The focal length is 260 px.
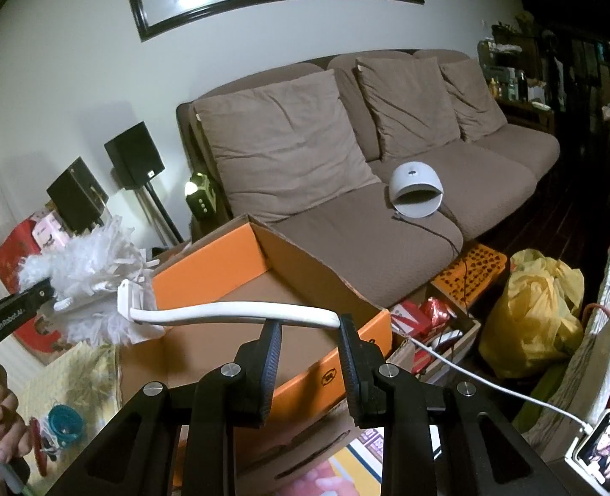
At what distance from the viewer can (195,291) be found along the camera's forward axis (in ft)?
1.30

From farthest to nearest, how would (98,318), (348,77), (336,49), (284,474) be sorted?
(336,49) → (348,77) → (284,474) → (98,318)

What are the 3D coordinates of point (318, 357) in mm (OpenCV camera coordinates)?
(15, 120, 268)

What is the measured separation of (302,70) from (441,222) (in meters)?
0.80

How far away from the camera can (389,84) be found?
92.1 centimetres

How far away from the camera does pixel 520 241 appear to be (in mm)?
942

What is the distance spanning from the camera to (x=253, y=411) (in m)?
0.06

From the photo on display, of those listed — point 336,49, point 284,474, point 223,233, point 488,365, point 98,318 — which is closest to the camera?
point 98,318

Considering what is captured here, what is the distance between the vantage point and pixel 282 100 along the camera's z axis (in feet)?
2.71

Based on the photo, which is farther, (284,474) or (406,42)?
(406,42)

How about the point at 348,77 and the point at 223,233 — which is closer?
the point at 223,233

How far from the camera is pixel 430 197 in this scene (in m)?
0.69

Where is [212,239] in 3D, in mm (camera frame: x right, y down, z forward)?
(-151, -14, 406)

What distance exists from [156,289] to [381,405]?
0.39 metres

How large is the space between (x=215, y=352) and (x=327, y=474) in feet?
0.68

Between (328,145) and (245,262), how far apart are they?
2.015 ft

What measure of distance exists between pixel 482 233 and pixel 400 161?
462 mm

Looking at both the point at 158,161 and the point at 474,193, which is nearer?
the point at 474,193

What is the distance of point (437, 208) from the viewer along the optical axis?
0.71m

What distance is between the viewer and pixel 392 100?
0.94 meters

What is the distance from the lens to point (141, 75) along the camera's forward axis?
74.7cm

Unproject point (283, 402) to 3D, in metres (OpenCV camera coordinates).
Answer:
(-0.013, 0.095, 0.140)

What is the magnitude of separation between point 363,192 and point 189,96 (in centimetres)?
82.6
